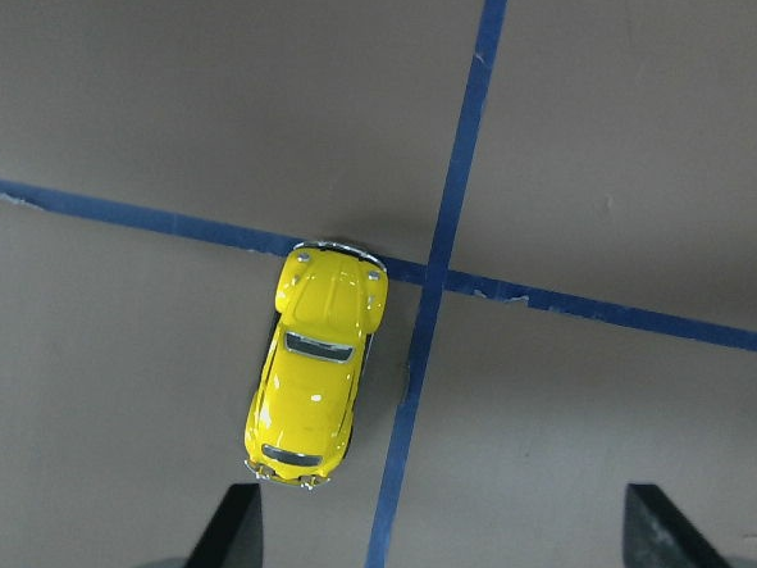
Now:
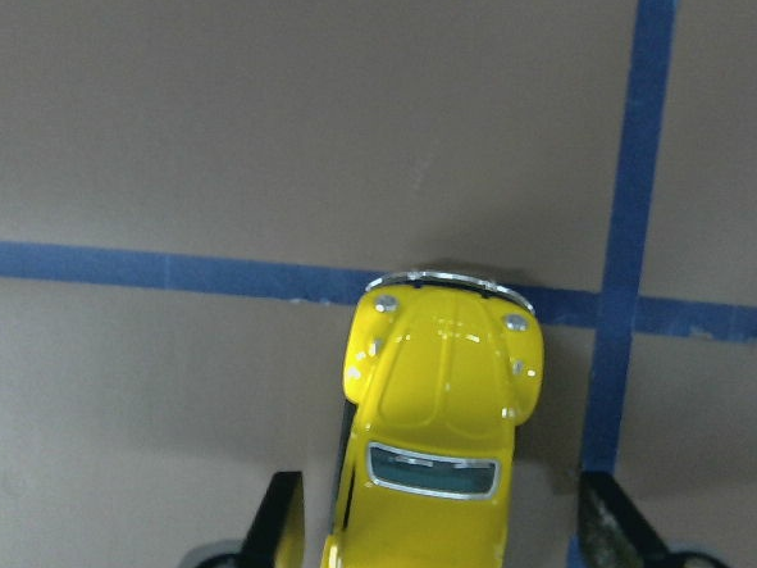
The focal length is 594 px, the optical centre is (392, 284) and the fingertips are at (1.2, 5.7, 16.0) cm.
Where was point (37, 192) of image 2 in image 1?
[97, 166]
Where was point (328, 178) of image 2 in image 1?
[277, 180]
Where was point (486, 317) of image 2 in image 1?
[358, 271]
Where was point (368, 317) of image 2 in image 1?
[292, 264]
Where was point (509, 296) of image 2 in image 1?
[373, 261]
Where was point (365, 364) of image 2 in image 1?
[288, 290]
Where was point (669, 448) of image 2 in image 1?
[457, 357]
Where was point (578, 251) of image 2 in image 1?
[416, 240]
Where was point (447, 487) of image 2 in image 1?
[325, 356]
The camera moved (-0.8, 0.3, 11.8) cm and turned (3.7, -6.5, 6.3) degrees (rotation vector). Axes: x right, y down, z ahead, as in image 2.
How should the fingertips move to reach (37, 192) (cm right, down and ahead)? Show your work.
Same point in image 1: (97, 166)
Lens distortion: small
Corrected for the turn = (97, 166) rotated by (-3.7, 6.5, -6.3) degrees = (171, 238)
Shift in x = 171 - 37 = 134 px
Pixels from centre = 171 - 392 = -221 px
Depth = (focal length * move right - pixels from centre * move ahead) / shift = (594 * (-0.8) - (-221) * 11.8) / 134 = (-475.2 - (-2607.8)) / 134 = 2132.6 / 134 = 15.9 cm
Right of the camera = (x - centre x) * depth / focal length = (37 - 392) * 15.9 / 594 = -9.5 cm
Down from the camera = (y - centre y) * depth / focal length = (192 - 284) * 15.9 / 594 = -2.5 cm
From the fingertips = (right, down, depth) - fingertips = (-9.5, -2.5, 15.9) - (1.2, 5.7, 16.0) = (-10.7, -8.2, -0.1) cm
Between the fingers? no
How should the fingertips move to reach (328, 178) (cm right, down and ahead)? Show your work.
Same point in image 1: (277, 180)
Lens distortion: small
Corrected for the turn = (277, 180) rotated by (-3.7, 6.5, -6.3) degrees = (338, 230)
Shift in y = 230 - 178 = 52 px
Pixels from centre = 230 - 284 = -54 px
Depth = (focal length * move down - pixels from centre * move ahead) / shift = (594 * 0.3 - (-54) * 11.8) / 52 = (178.2 - (-637.2)) / 52 = 815.4 / 52 = 15.7 cm
Right of the camera = (x - centre x) * depth / focal length = (328 - 392) * 15.7 / 594 = -1.7 cm
Down from the camera = (y - centre y) * depth / focal length = (178 - 284) * 15.7 / 594 = -2.8 cm
From the fingertips = (right, down, depth) - fingertips = (-1.7, -2.8, 15.7) - (1.2, 5.7, 16.0) = (-2.9, -8.5, -0.3) cm
Between the fingers? no
